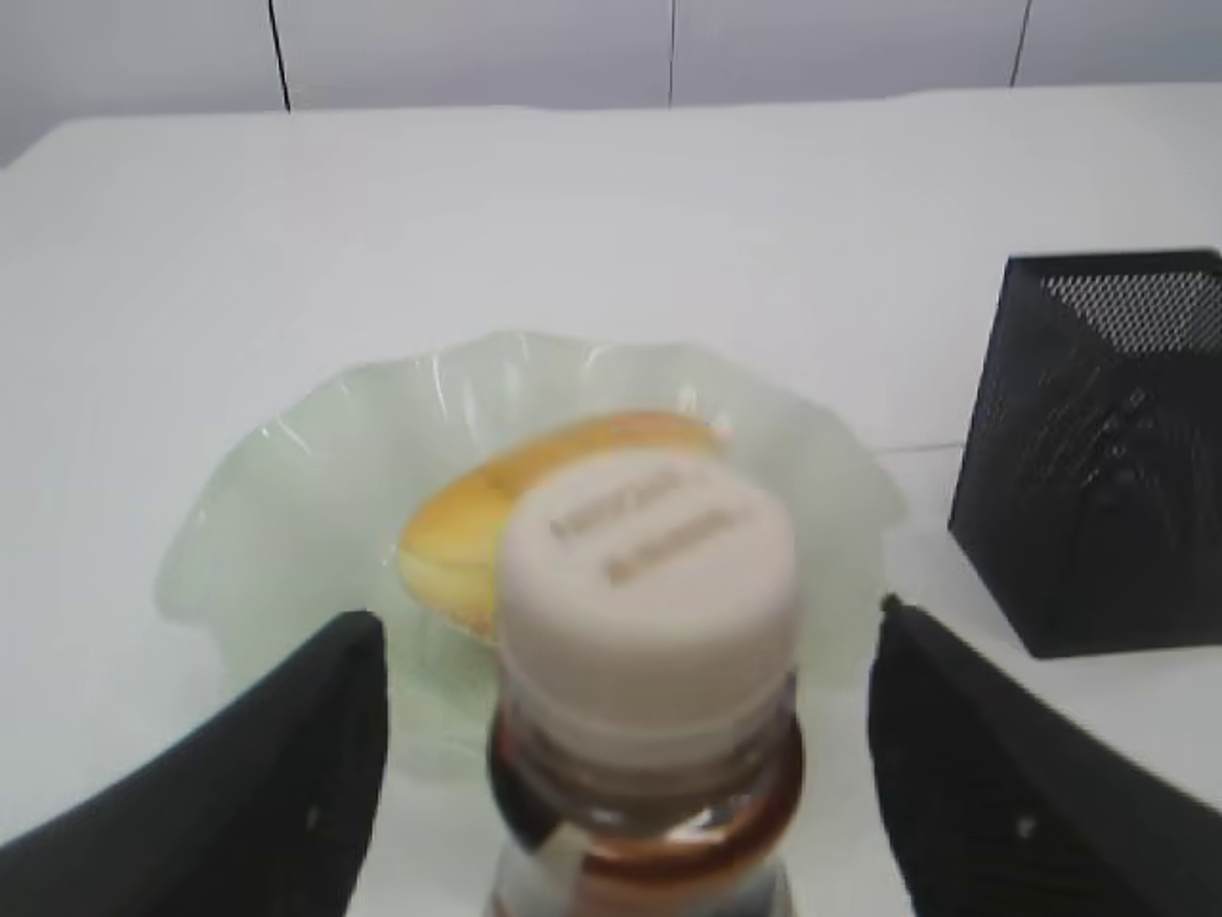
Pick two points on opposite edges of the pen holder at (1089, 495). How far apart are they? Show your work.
True size ≈ 13.4 cm
Edge pixels: (1085, 256), (1085, 652)
Size in pixels = 652 - 256 = 396 px
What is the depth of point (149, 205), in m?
0.694
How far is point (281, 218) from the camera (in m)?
0.668
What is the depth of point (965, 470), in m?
0.354
